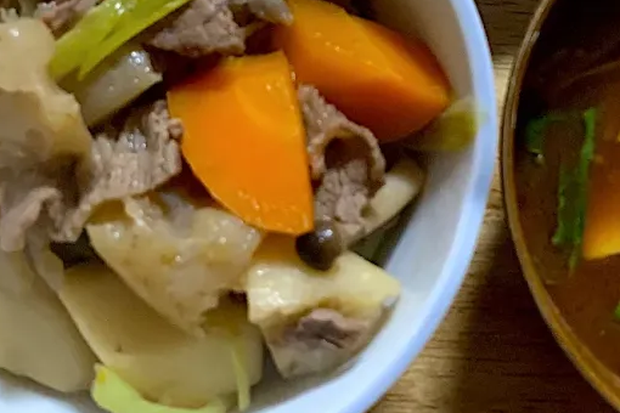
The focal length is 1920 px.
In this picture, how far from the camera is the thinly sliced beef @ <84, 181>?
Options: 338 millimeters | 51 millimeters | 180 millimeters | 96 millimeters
338 millimeters
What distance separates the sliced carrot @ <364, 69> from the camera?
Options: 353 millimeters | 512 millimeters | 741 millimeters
353 millimeters
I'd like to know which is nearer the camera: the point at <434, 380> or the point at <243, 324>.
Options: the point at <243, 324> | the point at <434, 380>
the point at <243, 324>
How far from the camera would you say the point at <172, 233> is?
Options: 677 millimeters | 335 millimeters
335 millimeters
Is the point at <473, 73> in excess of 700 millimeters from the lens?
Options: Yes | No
No
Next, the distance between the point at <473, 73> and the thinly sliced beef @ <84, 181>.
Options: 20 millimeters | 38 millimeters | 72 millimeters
72 millimeters
